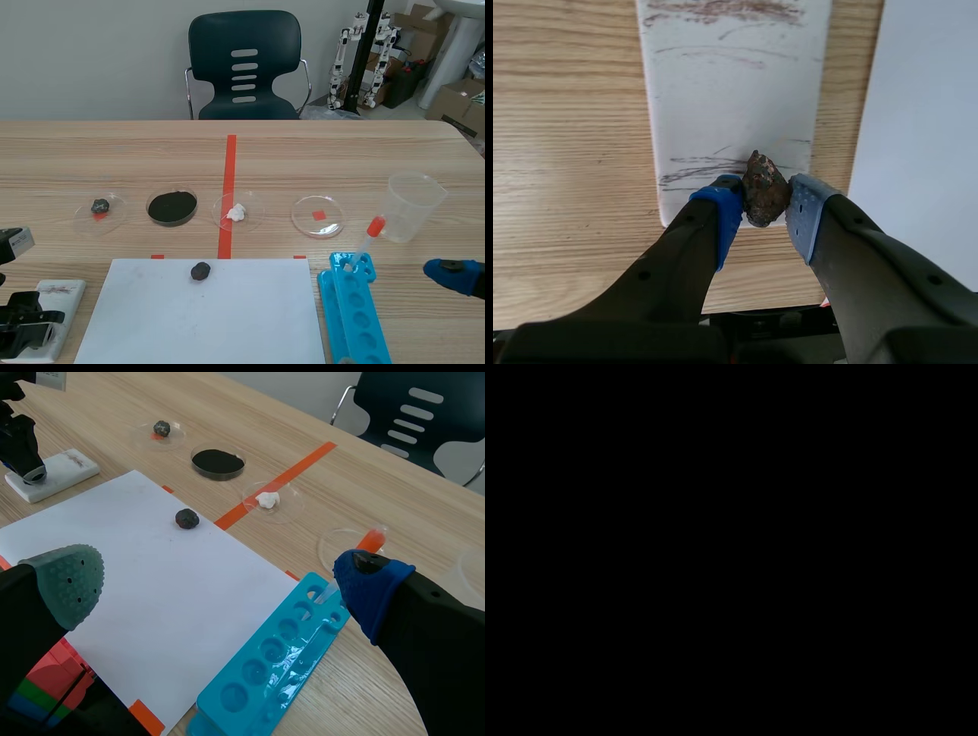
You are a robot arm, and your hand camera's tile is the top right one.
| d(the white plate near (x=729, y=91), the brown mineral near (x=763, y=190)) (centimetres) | 4.5 |
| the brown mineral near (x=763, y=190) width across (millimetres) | 20 |
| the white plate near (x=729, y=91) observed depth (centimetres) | 9.8 |
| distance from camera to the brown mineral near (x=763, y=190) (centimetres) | 12.5 |
